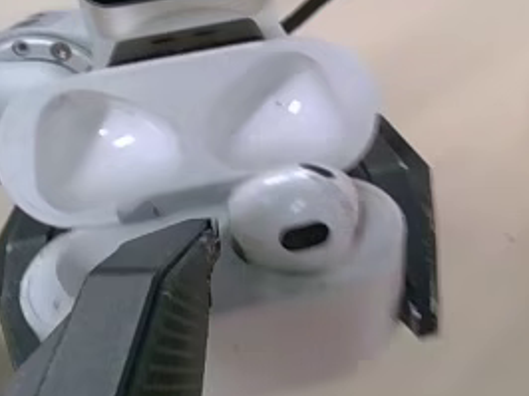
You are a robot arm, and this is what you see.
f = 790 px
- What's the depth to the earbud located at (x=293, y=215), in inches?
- 4.1 in
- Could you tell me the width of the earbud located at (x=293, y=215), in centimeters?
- 1.8 cm
